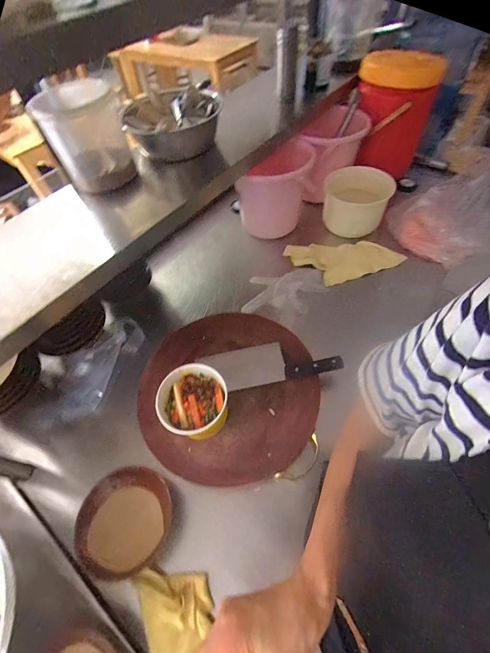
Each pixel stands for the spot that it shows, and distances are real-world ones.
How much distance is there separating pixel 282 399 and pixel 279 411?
0.027 m

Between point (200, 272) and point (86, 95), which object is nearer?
point (86, 95)

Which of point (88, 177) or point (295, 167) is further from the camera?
point (295, 167)

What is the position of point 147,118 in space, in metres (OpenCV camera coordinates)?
(-0.234, -0.500, 0.719)

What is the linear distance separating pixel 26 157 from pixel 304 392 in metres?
2.144

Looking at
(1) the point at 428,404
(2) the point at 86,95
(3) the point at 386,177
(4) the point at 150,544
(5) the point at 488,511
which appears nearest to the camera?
(5) the point at 488,511

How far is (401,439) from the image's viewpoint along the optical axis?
0.328 m

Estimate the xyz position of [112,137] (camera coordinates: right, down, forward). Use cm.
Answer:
(-29.9, -42.4, 67.4)

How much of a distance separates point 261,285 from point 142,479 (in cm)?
56.7

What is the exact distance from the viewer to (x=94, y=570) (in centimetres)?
48.2

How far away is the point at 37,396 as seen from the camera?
2.301 ft

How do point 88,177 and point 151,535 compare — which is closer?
point 151,535

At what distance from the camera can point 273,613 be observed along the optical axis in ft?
0.805

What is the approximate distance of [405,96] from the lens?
3.522ft

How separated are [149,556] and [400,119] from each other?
5.431ft

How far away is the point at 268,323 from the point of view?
2.401 feet

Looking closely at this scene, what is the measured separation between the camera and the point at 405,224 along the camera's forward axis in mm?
884

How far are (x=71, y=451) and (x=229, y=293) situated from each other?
1.895ft

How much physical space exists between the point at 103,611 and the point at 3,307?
1.692 feet

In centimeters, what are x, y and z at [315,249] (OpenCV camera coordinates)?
(21.7, -23.8, 93.0)

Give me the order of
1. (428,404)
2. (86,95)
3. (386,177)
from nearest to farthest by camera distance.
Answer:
(428,404) → (86,95) → (386,177)

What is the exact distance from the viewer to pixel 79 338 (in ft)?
2.557

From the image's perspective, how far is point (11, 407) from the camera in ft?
2.197
